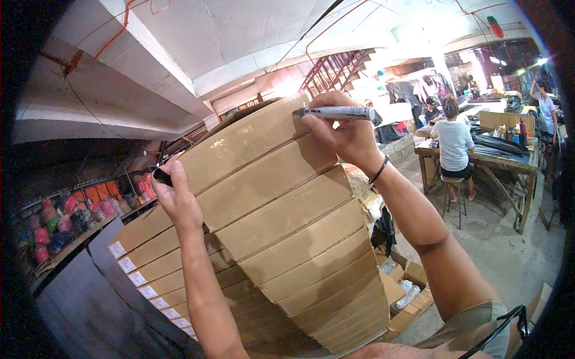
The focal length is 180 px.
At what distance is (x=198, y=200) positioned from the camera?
267mm

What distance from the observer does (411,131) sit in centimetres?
515.9

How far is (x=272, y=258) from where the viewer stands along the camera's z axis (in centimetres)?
30.2

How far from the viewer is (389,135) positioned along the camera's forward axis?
13.716ft

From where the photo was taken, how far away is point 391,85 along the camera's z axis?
438.3cm

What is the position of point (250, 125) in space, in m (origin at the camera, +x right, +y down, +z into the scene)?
(-0.058, -0.085, 0.258)

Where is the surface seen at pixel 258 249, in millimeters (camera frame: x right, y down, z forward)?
(-52, 113, 295)

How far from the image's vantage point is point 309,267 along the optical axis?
320 millimetres

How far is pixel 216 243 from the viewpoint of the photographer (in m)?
0.280

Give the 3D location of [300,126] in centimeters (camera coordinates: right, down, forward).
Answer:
(1.6, -8.6, 27.1)

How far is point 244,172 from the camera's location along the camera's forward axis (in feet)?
0.887

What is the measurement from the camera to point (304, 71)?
3.805 meters

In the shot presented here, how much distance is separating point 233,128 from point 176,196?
0.433 feet
